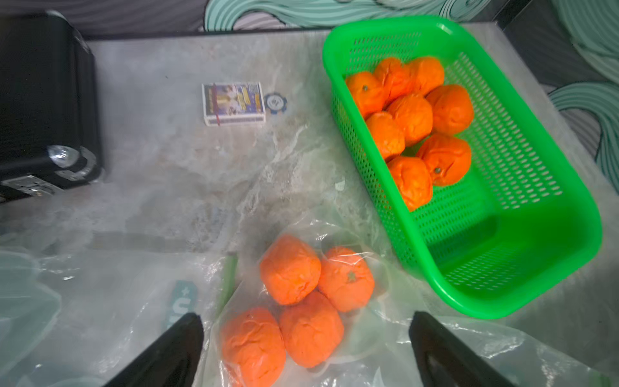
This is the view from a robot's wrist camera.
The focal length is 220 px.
Image vertical correction to aim the gripper at the poker chip:
up
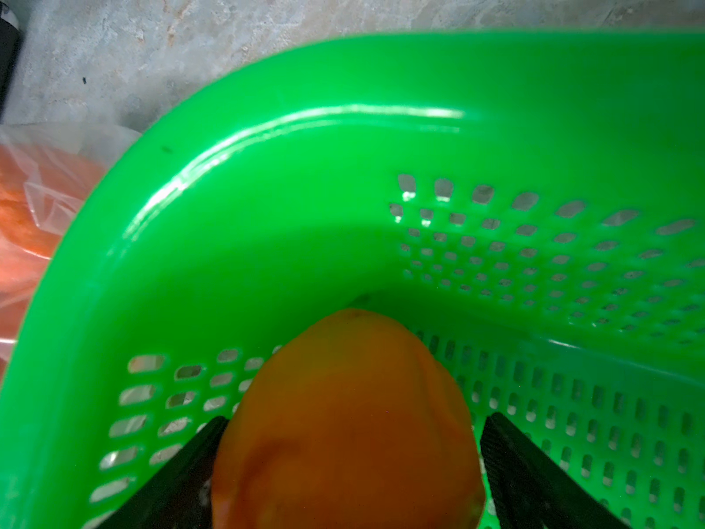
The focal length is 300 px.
Image vertical correction to aim the gripper at the green basket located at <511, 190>:
up
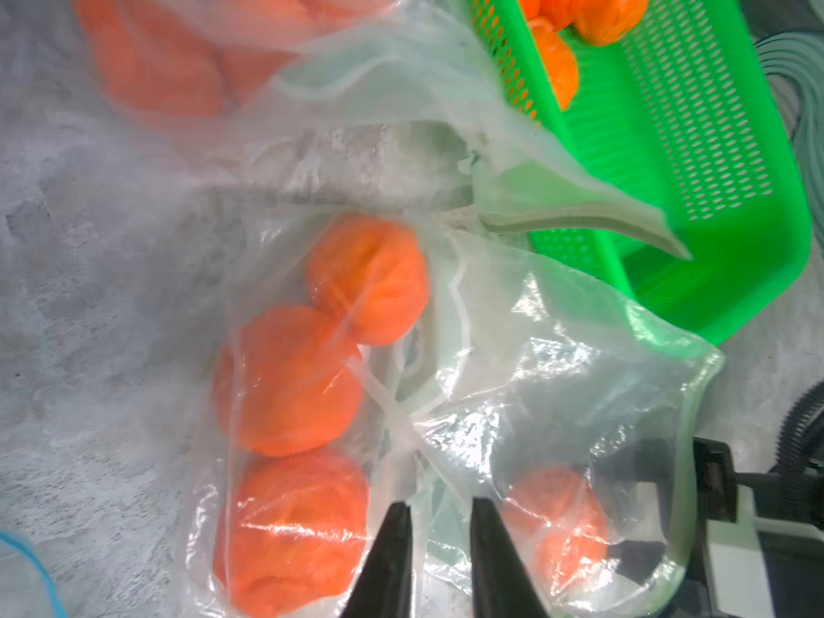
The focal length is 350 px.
Image vertical correction to aim the gripper at the orange located at <290, 531>:
down
